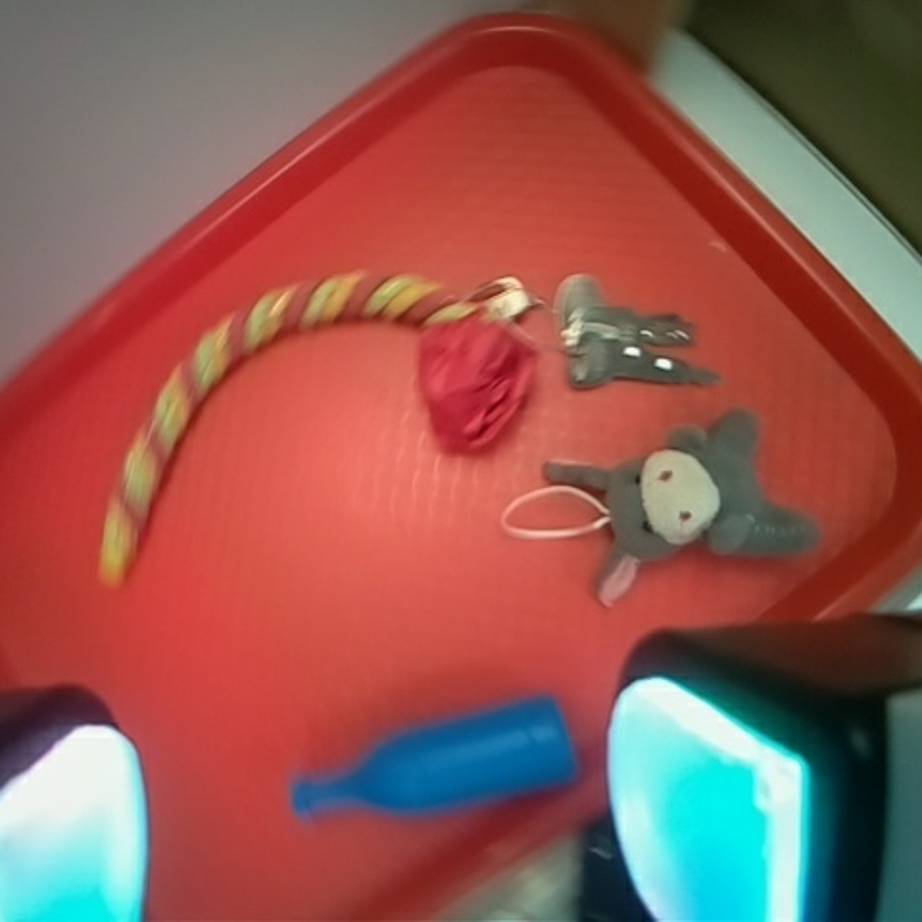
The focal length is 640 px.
Question: Any idea how wide the blue bottle near column 442, row 761 is?
Answer: 1.3 inches

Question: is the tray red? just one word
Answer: yes

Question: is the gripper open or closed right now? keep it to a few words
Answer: it's open

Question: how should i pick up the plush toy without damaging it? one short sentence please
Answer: squeeze its soft body gently and avoid tugging on the thin loop.

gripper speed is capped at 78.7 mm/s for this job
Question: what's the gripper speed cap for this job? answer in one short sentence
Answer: the gripper speed is capped at 78.7 mm/s.

